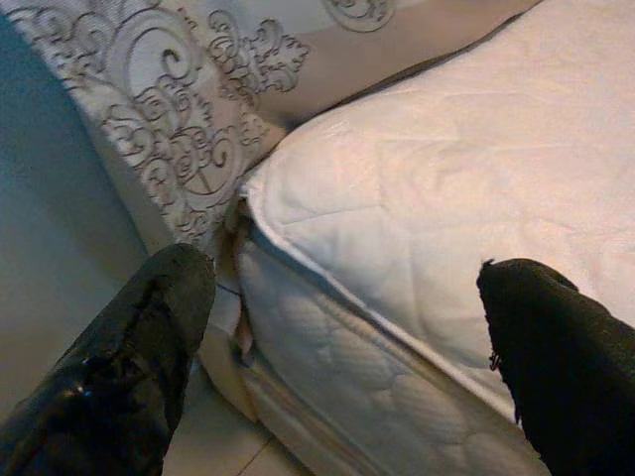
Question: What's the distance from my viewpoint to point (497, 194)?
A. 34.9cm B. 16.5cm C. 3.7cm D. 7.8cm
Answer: A.

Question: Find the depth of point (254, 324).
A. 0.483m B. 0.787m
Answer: A.

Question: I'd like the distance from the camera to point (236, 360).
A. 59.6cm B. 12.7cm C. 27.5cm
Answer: A.

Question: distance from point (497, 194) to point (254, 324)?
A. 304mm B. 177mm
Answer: A.

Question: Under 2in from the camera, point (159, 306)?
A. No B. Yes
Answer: A.

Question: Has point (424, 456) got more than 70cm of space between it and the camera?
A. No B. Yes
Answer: A.

